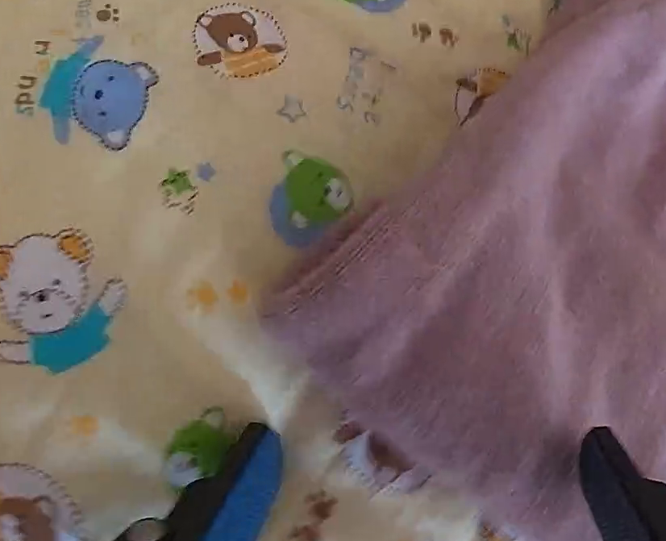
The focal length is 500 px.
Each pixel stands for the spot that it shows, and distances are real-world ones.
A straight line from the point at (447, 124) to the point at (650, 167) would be 8 cm long.
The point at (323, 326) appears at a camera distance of 11 cm.
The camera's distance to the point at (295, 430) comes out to 11 cm.
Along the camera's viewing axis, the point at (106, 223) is 10 cm out.
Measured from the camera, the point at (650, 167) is 15 cm away.
